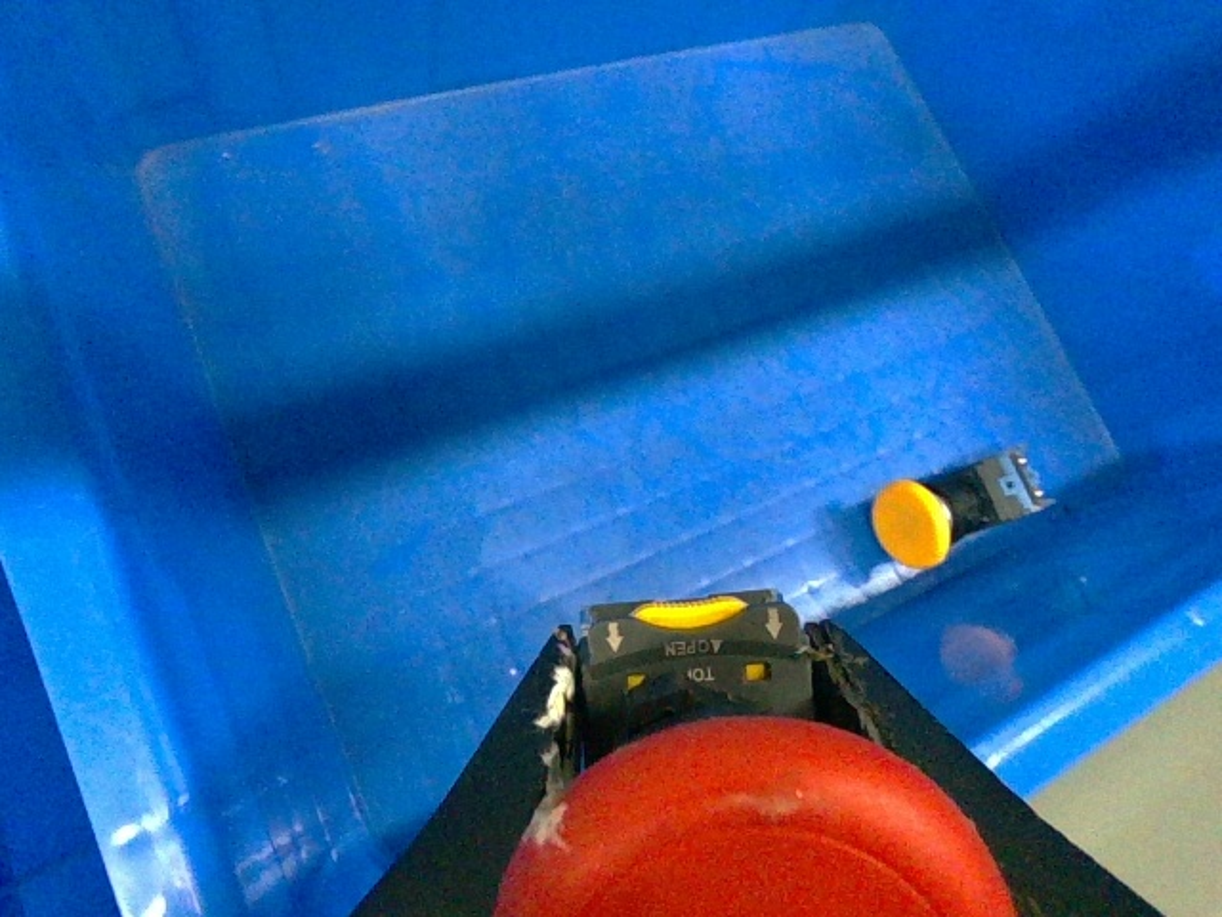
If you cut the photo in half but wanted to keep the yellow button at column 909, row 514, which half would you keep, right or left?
right
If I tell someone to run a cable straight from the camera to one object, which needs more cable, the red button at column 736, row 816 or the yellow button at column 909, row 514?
the yellow button
